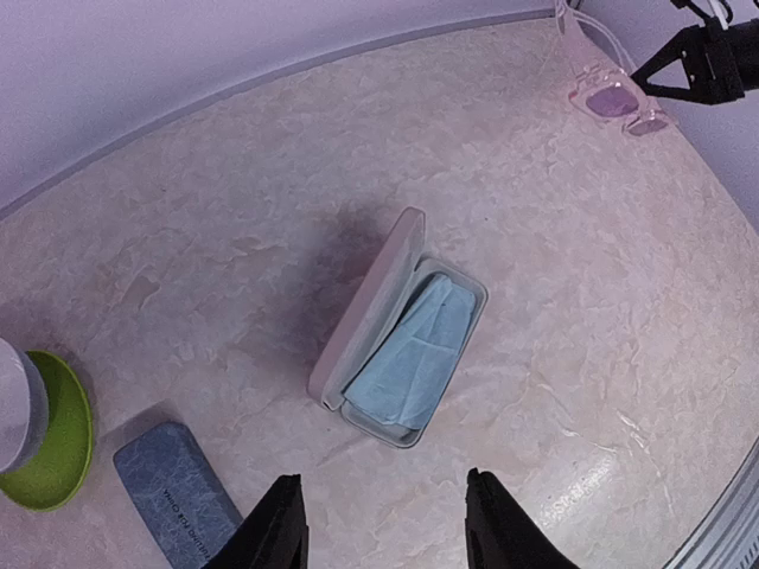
Compared with the jaws, the light-blue cloth near (x=399, y=388) is off to the right.
The arm's lateral step to align the jaws with the white bowl near (x=21, y=388) is 284 millimeters left.
The green plate near (x=49, y=480) sits 369 millimeters from the gripper's fingertips.
For the fingertips to be even with the light-blue cloth near (x=399, y=388), the arm must advance 203 millimeters.
Judging by eye, the white bowl near (x=21, y=388) is 238 millimeters from the camera.
